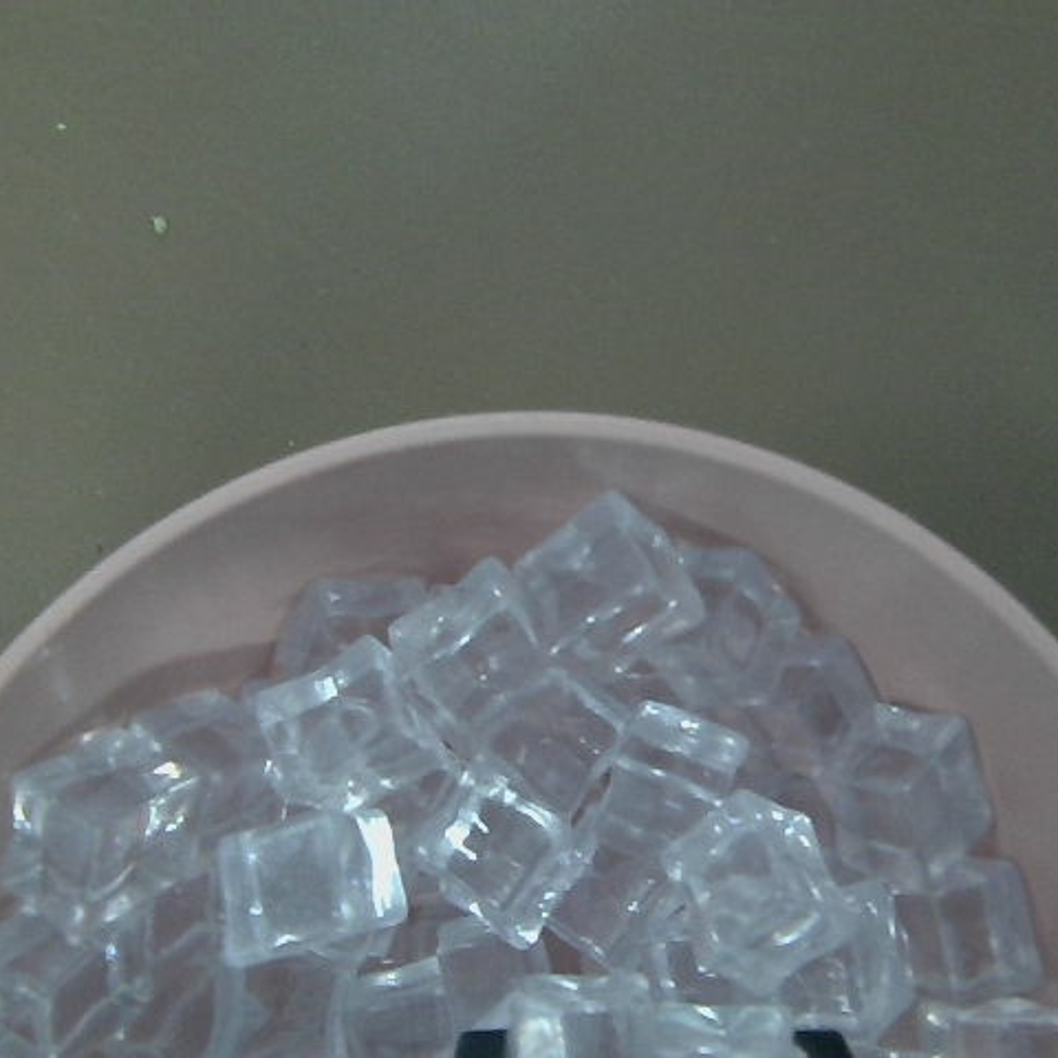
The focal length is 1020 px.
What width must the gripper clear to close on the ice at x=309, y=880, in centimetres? Approximately 3 centimetres.
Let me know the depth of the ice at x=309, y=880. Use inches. Its depth is about 7 inches.
